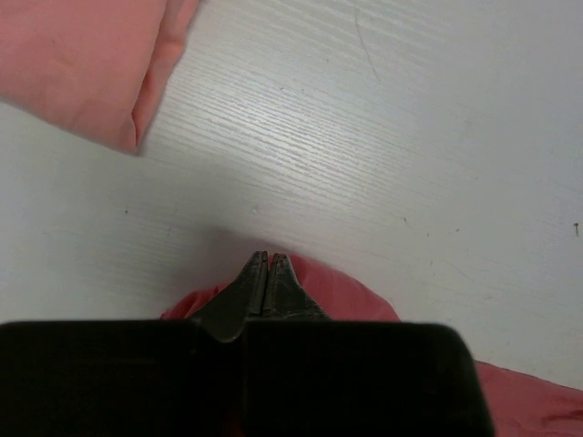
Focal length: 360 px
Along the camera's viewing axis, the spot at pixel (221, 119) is 19 centimetres out.
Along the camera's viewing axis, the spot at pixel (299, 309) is 9 centimetres out.
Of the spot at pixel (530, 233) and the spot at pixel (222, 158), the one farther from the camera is the spot at pixel (530, 233).
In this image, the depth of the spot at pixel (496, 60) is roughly 21 centimetres.
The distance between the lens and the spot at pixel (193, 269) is 20 centimetres.
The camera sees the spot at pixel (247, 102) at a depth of 19 centimetres.
